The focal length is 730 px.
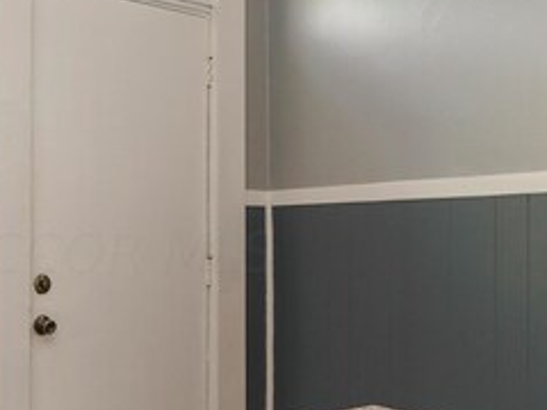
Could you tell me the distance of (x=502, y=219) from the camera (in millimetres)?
2464

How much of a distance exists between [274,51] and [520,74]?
3.50 ft

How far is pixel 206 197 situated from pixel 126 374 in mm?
780

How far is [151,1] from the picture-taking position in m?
2.77

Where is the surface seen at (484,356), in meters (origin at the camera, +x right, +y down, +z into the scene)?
(0.65, 0.49, 2.48)

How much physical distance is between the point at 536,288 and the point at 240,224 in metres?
1.14

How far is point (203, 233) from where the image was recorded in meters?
2.93

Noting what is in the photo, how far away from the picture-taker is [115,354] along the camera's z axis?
2.59 meters

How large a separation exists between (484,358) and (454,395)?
17 cm

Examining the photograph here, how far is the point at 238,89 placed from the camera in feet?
10.0

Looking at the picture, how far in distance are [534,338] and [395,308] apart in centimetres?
48

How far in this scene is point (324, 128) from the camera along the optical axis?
2981mm

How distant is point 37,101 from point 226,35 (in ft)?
3.02

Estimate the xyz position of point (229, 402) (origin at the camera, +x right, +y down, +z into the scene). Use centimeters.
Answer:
(-19, 81, 295)

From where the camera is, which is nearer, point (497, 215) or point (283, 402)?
point (497, 215)

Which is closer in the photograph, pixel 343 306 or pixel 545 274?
pixel 545 274

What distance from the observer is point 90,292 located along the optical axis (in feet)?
8.28

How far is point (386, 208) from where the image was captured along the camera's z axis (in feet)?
9.02

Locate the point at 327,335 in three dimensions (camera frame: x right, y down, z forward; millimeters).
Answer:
(194, 513, 2903)

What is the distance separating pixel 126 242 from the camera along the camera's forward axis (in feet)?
8.67
